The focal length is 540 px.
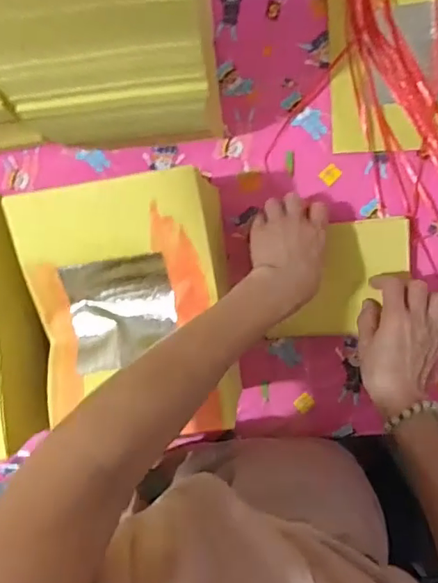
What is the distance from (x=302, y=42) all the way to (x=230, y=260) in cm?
25.7

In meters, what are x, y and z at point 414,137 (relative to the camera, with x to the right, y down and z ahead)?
(0.216, -0.169, 0.589)

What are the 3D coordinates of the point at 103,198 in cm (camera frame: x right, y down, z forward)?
(-9.5, -7.6, 44.3)

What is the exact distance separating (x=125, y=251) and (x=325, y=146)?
0.28m

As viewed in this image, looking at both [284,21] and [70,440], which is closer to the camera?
[70,440]

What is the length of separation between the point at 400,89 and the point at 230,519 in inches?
19.26

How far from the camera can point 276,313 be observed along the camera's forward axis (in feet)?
1.33

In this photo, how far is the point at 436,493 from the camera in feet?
1.44

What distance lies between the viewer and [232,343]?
14.77 inches

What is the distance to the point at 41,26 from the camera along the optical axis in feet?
1.19

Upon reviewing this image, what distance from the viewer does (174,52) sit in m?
0.40

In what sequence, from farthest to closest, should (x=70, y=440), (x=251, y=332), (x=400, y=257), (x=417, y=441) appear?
(x=400, y=257)
(x=417, y=441)
(x=251, y=332)
(x=70, y=440)

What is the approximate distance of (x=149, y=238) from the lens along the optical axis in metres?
0.45

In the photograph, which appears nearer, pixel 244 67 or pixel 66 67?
pixel 66 67

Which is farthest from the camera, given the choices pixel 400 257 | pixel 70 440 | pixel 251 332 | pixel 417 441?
pixel 400 257

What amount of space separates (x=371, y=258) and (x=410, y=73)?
206 mm

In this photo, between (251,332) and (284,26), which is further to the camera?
(284,26)

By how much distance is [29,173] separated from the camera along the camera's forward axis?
24.53 inches

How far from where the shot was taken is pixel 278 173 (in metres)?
0.61

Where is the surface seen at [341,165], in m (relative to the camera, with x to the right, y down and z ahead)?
(0.137, -0.142, 0.601)

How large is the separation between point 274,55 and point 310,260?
0.27 m

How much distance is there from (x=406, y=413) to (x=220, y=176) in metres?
0.32

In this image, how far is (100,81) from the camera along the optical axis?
42.7cm
